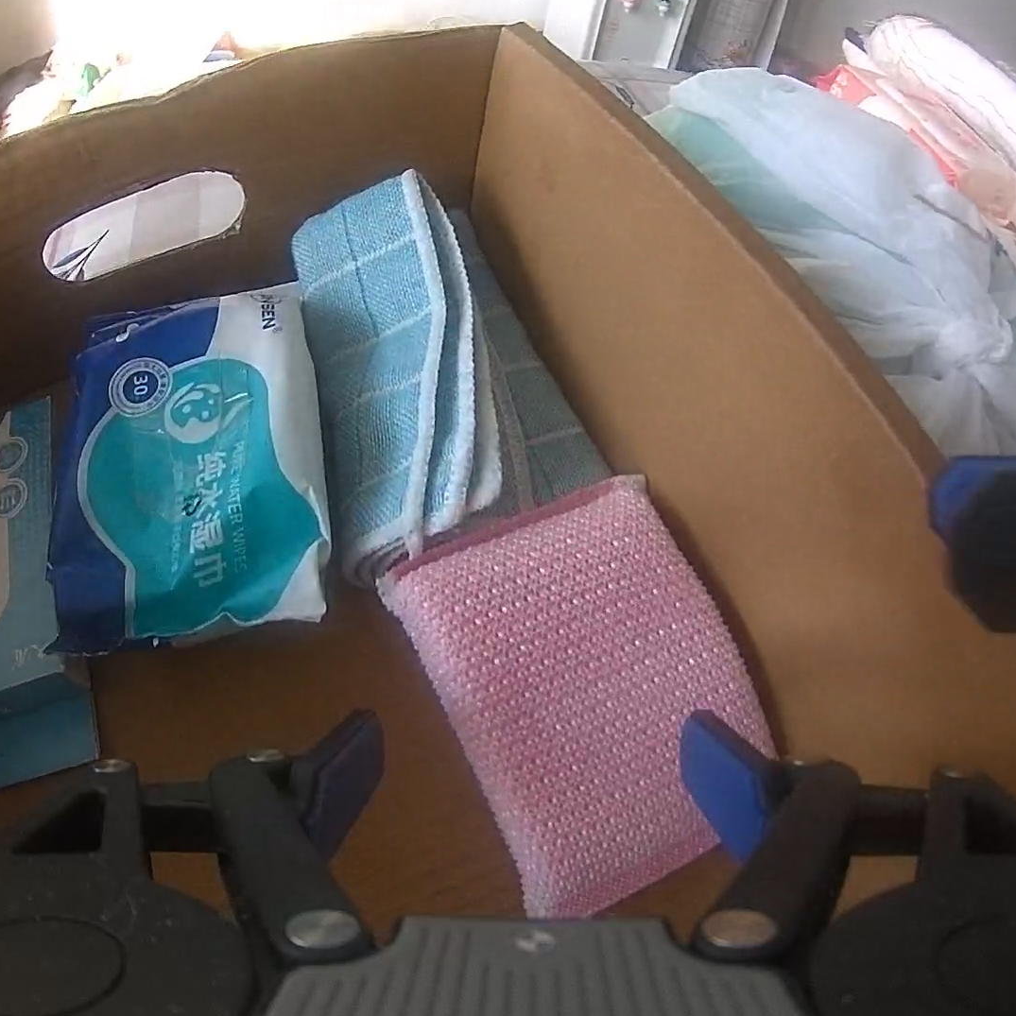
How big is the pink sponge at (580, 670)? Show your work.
True size ≈ 10.8 cm
Edge pixels: (512, 520), (672, 870)
Size in pixels = √((672 − 512)² + (870 − 520)²) = 385 px
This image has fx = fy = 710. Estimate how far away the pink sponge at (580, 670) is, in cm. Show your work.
Depth = focal length × true size / size in pixels = 710 × 10.8 / 385 = 19.9 cm
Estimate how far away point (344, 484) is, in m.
0.202
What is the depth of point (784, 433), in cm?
16.2
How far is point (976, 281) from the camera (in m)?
0.190
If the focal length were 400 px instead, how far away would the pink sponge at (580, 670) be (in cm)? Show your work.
Depth = focal length × true size / size in pixels = 400 × 10.8 / 385 = 11.2 cm
